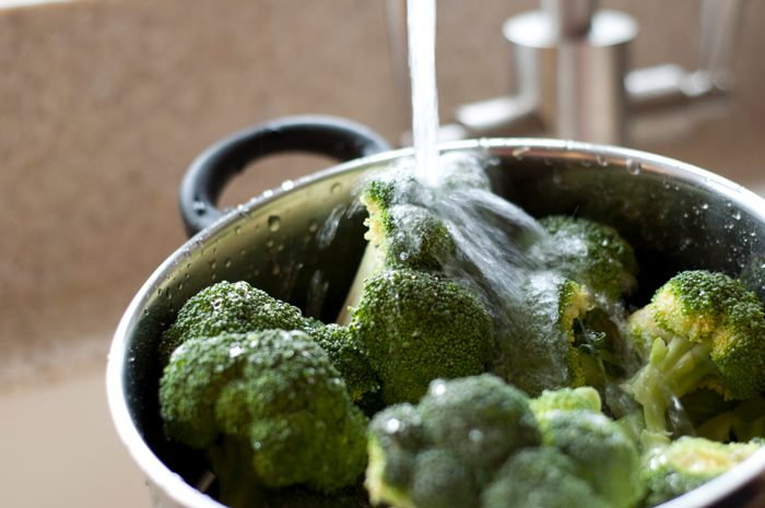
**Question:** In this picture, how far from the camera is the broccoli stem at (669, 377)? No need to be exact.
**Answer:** Roughly 34 cm

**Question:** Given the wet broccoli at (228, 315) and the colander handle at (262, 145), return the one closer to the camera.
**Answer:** The wet broccoli

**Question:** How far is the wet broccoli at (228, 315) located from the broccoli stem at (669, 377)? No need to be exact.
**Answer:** Roughly 14 cm

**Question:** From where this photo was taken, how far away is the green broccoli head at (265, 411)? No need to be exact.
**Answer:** Roughly 29 cm

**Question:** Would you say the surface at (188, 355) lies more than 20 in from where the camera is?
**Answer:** Nope

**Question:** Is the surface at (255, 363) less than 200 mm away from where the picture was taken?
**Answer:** Nope

